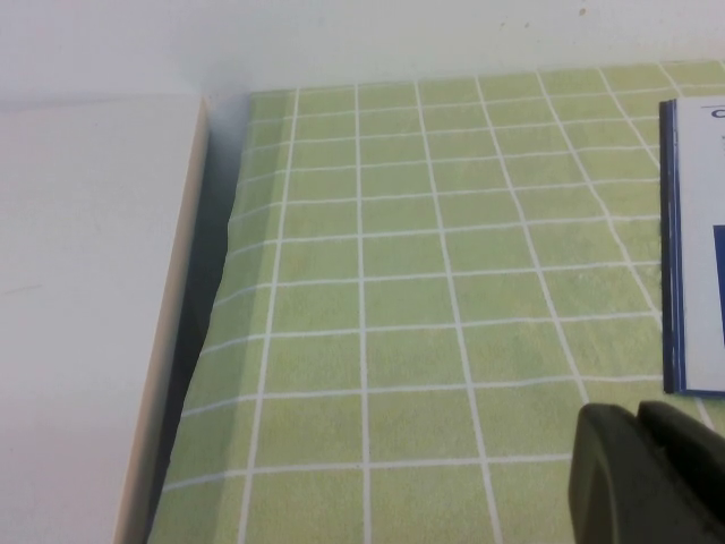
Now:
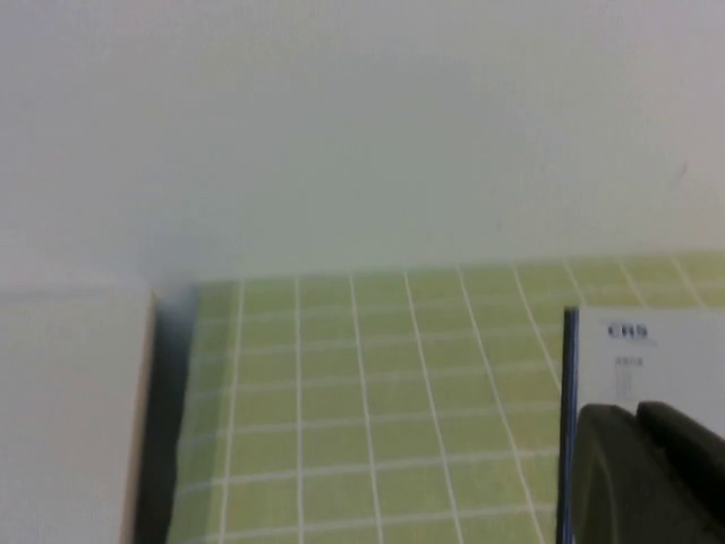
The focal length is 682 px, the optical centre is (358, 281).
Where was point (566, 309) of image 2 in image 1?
[662, 102]
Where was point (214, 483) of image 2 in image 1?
[266, 243]
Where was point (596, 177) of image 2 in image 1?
out of view
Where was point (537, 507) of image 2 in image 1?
[636, 262]
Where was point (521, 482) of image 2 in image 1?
[615, 241]
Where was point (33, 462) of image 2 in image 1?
[74, 229]
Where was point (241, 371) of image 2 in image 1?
[296, 157]
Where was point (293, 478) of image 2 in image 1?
[353, 240]
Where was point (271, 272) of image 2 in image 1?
[328, 78]
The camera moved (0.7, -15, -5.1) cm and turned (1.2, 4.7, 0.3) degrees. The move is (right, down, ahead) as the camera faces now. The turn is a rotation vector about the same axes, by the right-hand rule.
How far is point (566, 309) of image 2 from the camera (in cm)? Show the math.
In image 1: (662, 102)
Lens distortion: small
Corrected for the turn = (662, 102) rotated by (-1.2, -4.7, -0.3) degrees = (595, 121)
Disparity in y = 121 - 309 = -188 px
Pixels from centre = 121 - 281 = -160 px
Depth = (focal length * move down - pixels from centre * move ahead) / disparity = (682 * (-15) - (-160) * (-5.1)) / (-188) = (-10230 - 816) / (-188) = -11046 / (-188) = 58.8 cm
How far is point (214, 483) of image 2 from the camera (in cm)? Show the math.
In image 1: (266, 243)
Lens distortion: small
Corrected for the turn = (266, 243) rotated by (-1.2, -4.7, -0.3) degrees = (208, 258)
Disparity in y = 258 - 483 = -225 px
Pixels from centre = 258 - 281 = -23 px
Depth = (focal length * move down - pixels from centre * move ahead) / disparity = (682 * (-15) - (-23) * (-5.1)) / (-225) = (-10230 - 117.3) / (-225) = -10347.3 / (-225) = 46.0 cm
